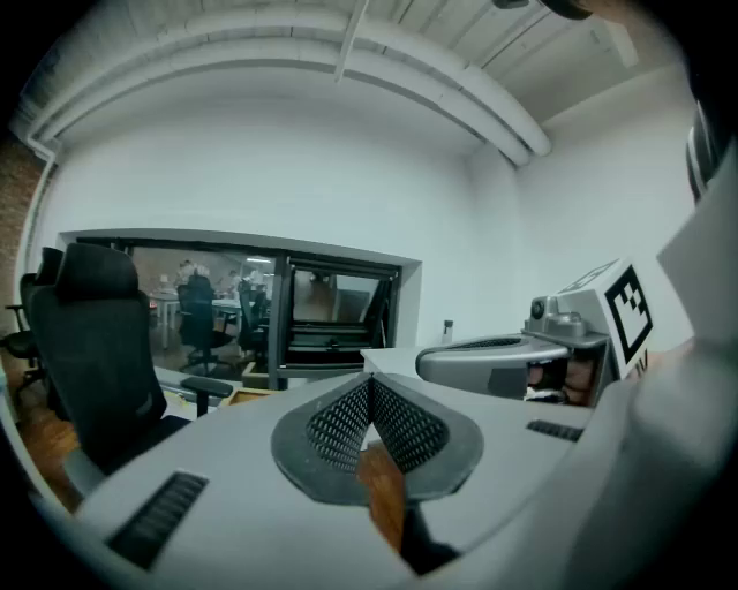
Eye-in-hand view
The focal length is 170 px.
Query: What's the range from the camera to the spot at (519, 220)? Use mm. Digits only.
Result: 1081
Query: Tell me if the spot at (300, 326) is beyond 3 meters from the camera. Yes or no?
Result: No.
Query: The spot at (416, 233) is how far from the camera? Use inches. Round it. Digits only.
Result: 48
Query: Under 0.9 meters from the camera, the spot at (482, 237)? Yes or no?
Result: No.
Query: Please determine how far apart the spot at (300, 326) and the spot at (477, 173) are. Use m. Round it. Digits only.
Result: 2.10
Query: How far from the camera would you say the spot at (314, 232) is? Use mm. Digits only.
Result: 930
